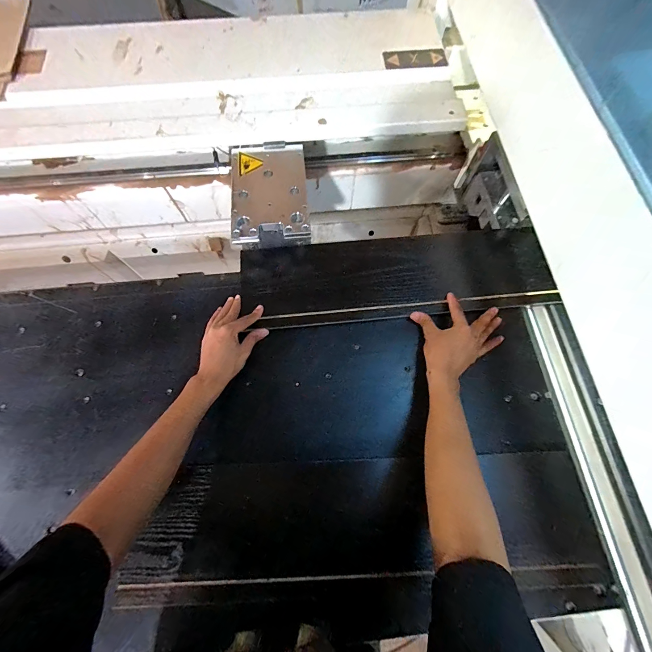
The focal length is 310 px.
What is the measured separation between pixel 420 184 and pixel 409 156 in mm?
80

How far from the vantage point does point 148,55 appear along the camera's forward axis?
0.682 metres

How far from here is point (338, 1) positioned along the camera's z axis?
1232 mm

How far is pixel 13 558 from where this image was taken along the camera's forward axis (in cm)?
44.1

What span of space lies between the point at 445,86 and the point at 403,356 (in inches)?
22.94

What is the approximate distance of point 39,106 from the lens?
0.632 metres

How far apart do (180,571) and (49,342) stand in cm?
45.7

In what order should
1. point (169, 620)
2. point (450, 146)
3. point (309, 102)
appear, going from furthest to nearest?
point (450, 146)
point (309, 102)
point (169, 620)

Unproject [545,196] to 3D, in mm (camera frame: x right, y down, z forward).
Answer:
(361, -213, 506)

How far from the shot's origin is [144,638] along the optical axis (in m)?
0.421

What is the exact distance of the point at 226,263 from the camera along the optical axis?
1015mm

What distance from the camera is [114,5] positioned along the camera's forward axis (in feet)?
3.719

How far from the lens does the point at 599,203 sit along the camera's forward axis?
45.5 cm

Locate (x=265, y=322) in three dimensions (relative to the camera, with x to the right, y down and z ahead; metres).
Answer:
(-0.110, -0.006, 0.563)

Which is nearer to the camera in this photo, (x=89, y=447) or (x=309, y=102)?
(x=89, y=447)

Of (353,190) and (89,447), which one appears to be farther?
(353,190)

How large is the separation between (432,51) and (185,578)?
3.564ft

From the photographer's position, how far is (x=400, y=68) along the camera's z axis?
0.658 metres

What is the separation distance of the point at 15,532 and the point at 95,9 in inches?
66.24

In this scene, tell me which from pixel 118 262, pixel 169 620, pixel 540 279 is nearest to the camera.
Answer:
pixel 169 620

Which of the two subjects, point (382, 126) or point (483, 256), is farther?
point (483, 256)

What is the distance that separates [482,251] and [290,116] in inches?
19.53

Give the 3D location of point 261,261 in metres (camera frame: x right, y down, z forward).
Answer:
(-0.129, -0.131, 0.619)
